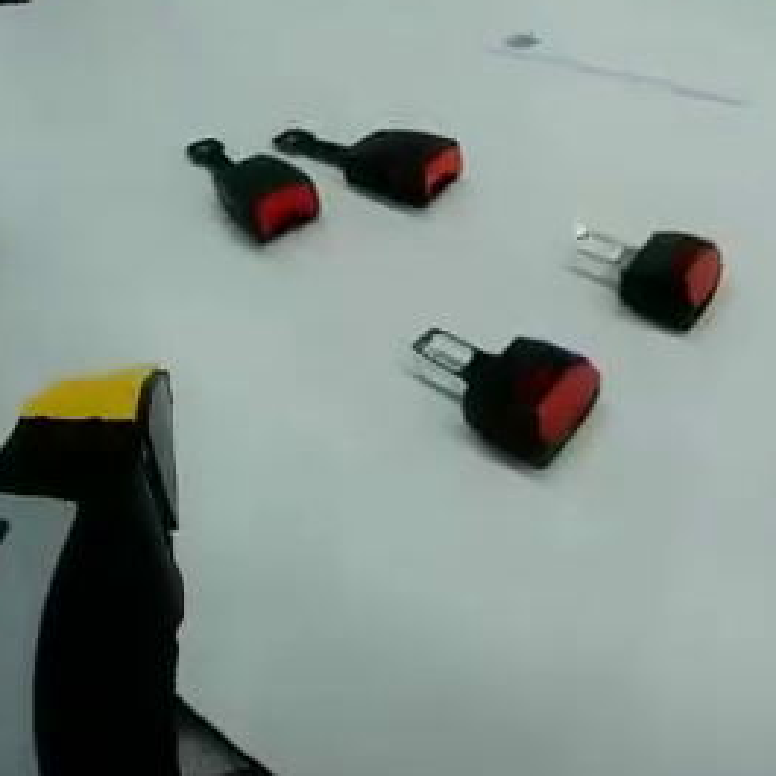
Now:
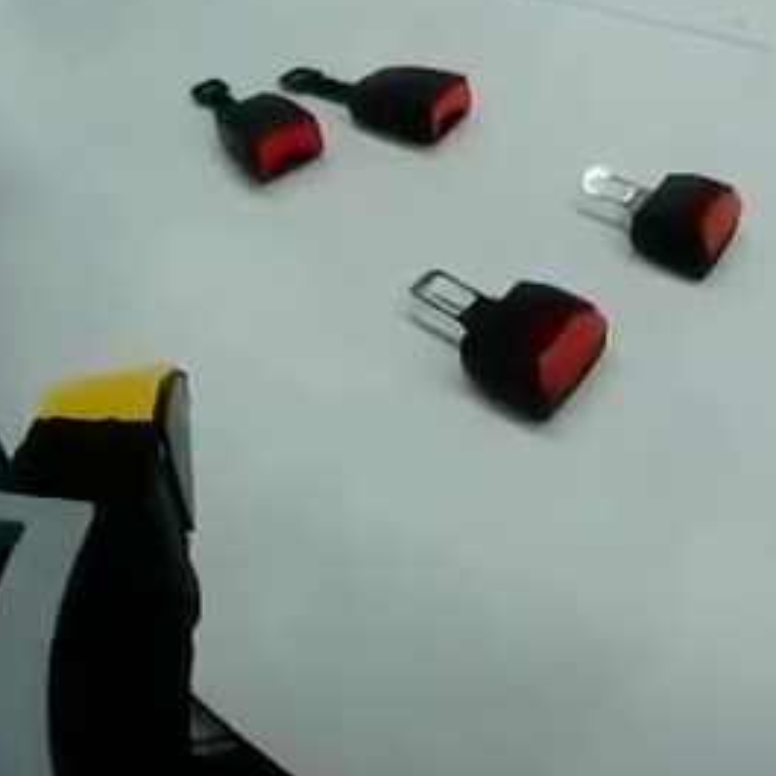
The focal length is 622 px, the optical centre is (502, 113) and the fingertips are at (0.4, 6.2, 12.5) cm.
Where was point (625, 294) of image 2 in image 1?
[614, 347]
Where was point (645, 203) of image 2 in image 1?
[632, 261]
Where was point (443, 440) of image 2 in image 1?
[440, 492]
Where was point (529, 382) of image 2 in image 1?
[528, 431]
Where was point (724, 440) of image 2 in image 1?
[714, 482]
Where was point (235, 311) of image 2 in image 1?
[237, 368]
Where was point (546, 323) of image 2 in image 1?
[542, 376]
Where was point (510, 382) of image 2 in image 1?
[509, 432]
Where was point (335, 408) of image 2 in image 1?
[338, 461]
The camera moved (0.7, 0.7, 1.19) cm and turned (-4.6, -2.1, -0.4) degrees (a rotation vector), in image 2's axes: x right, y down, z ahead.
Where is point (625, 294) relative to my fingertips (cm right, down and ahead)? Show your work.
Match in image 1: (614, 347)
Lens distortion: too large to triangulate
Estimated depth ~ 28.8 cm
Right of the camera ~ 5.9 cm
Down from the camera ~ 8.8 cm
From the fingertips = (right, down, depth) - fingertips = (5.9, 8.8, 28.8) - (0.4, 6.2, 12.5) = (5.5, 2.6, 16.3) cm
Between the fingers? no
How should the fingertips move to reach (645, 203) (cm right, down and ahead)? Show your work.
Match in image 1: (632, 261)
Lens distortion: small
With the camera's turn undone = (632, 261) rotated by (4.6, 2.1, 0.4) degrees = (653, 211)
Parallax in x = 653 - 645 = 8 px, too small to triangulate
Estimated depth ~ 31.4 cm
Right of the camera ~ 7.4 cm
Down from the camera ~ 4.7 cm
From the fingertips = (right, down, depth) - fingertips = (7.4, 4.7, 31.4) - (0.4, 6.2, 12.5) = (7.0, -1.5, 18.9) cm
Between the fingers? no
